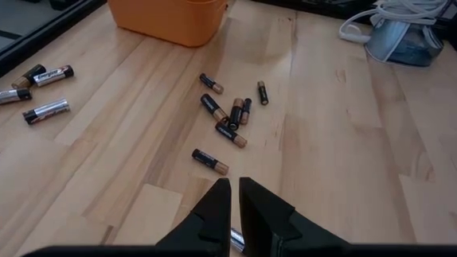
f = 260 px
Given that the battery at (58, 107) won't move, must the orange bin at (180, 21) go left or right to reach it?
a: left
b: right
a
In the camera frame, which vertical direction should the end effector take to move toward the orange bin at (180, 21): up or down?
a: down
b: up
b
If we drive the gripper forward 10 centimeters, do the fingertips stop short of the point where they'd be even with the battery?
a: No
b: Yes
b
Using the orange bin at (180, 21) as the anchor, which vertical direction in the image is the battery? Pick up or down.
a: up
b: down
b
